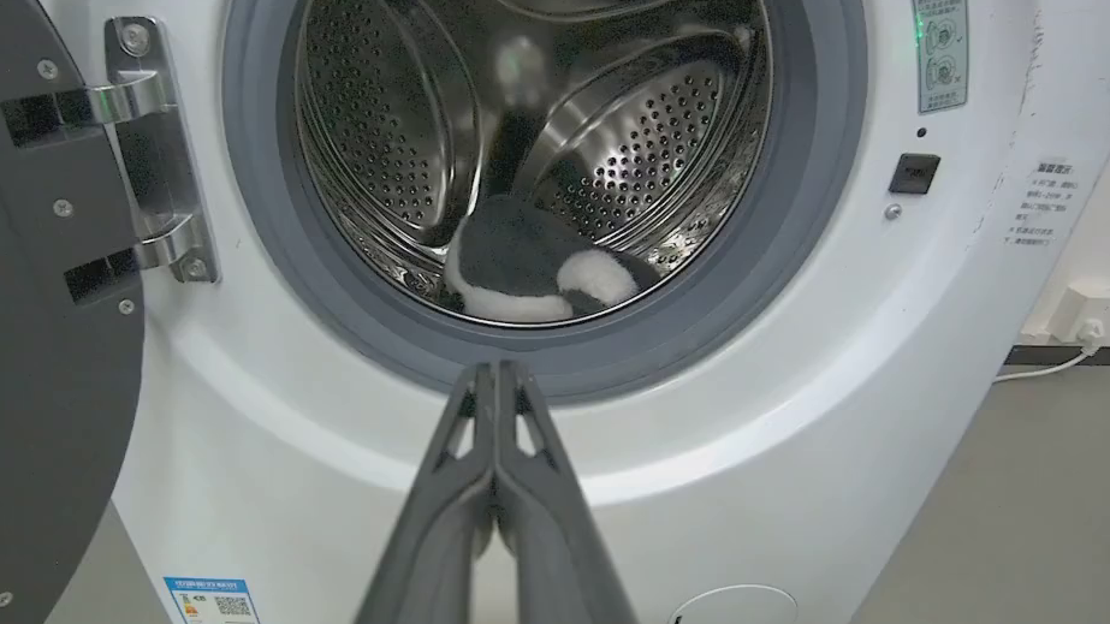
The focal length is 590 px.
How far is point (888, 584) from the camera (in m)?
0.645
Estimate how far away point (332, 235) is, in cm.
38.2
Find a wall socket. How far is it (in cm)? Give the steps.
Position in the image: (1094, 299)
Edges: (1072, 343), (1105, 284)
Apparent size = sqrt((1105 - 1072)^2 + (343 - 284)^2) = 68 px
True size: about 10.9 cm
Distance from the camera = focal length * true size / apparent size = 590 * 10.9 / 68 = 94.6 cm
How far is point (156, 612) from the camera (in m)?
0.598
